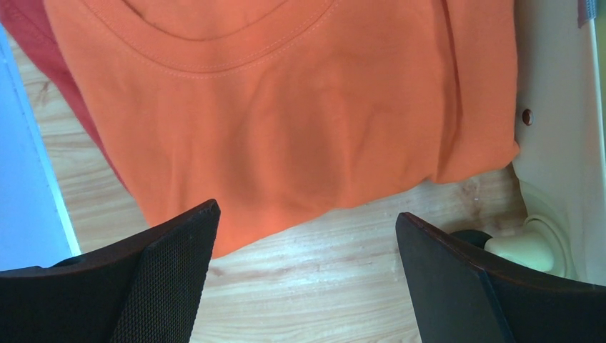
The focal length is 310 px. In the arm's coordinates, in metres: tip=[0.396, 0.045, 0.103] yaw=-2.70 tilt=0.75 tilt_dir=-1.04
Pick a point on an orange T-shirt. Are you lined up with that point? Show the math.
Orange T-shirt: at (284, 107)
Spot straight below the gripper: (315, 190)
Gap right in the picture ≈ -0.021 m
Gap up in the picture ≈ 0.054 m
Picture right, in the arm's axes = (cos(yaw), sin(yaw)) = (cos(-2.70), sin(-2.70)) = (-0.904, -0.427)
Picture up, in the arm's axes = (-sin(yaw), cos(yaw)) = (0.427, -0.904)
Move = gap right × picture right + gap up × picture up = -0.021 × (-0.904, -0.427) + 0.054 × (0.427, -0.904) = (0.042, -0.040) m
Target = tip + move = (0.396, 0.045) + (0.042, -0.040) = (0.438, 0.005) m
Length of the move = √(0.042² + (-0.040)²) = 0.058 m
Lined up (within 0.02 m)? 0.058 ≥ 0.02, so no
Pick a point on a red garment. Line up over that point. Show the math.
Red garment: at (23, 19)
Spot straight below the gripper: (315, 190)
Gap right in the picture ≈ -0.194 m
Gap up in the picture ≈ 0.108 m
Picture right, in the arm's axes = (cos(yaw), sin(yaw)) = (cos(-2.70), sin(-2.70)) = (-0.904, -0.427)
Picture up, in the arm's axes = (-sin(yaw), cos(yaw)) = (0.427, -0.904)
Move = gap right × picture right + gap up × picture up = -0.194 × (-0.904, -0.427) + 0.108 × (0.427, -0.904) = (0.221, -0.015) m
Target = tip + move = (0.396, 0.045) + (0.221, -0.015) = (0.617, 0.030) m
Length of the move = √(0.221² + (-0.015)²) = 0.222 m
Lined up to begin with (within 0.02 m)? 0.222 ≥ 0.02, so no
